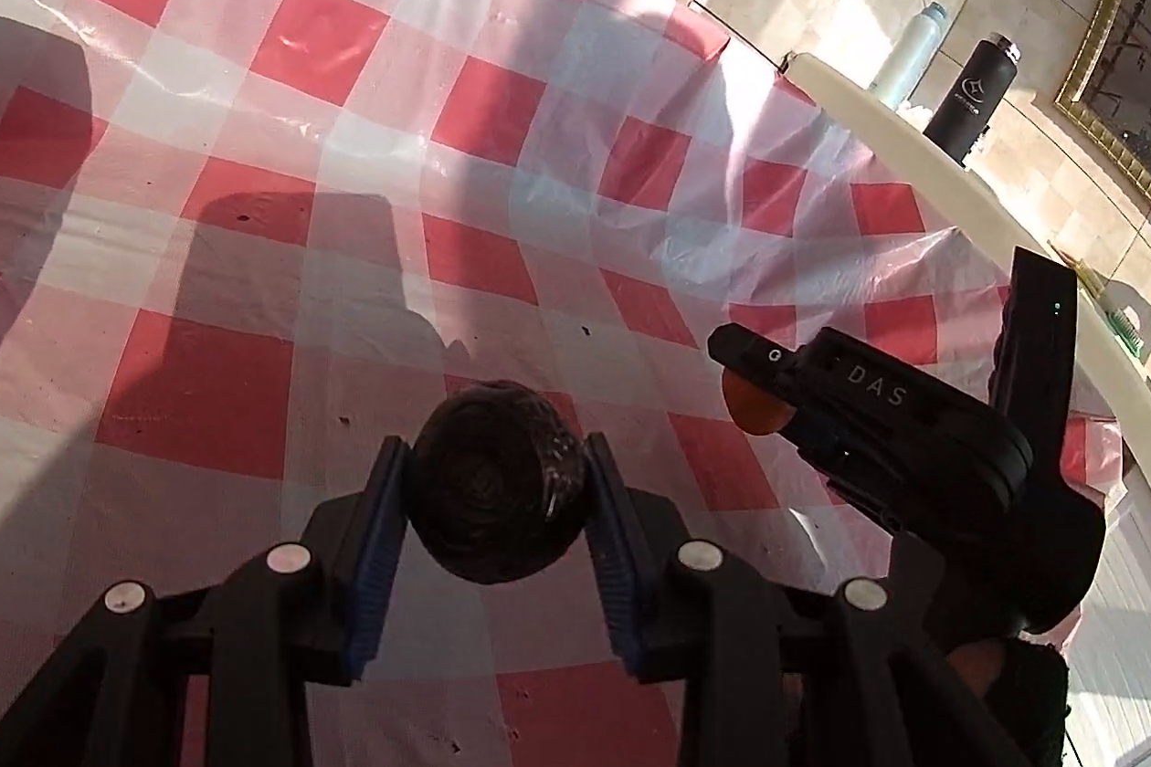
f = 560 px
Prompt: which way must the pale bottle travel sideways to end up centred in the photo?
Response: Left.

Prompt: If the robot picked up the checked cloth seen at (280, 170), which horizontal direction would it need to carry it to reach the dark round fruit seen at (499, 482)?
Response: Right.

Prompt: width of the dark round fruit seen at (499, 482) more than 6 centimeters? True or false?
Response: False.

Prompt: Along the camera's depth axis, is the pale bottle closer or farther than the checked cloth seen at (280, 170)?
Response: Farther.

Prompt: Looking from the dark round fruit seen at (499, 482) in the image, is the checked cloth seen at (280, 170) up or down?
Response: Up.

Prompt: Does sliding the dark round fruit seen at (499, 482) across to the pale bottle bring it closer to the camera or take it farther from the camera?
Response: Farther.

Prompt: For reaching the dark round fruit seen at (499, 482), does the pale bottle go up or down in the picture?
Response: Down.

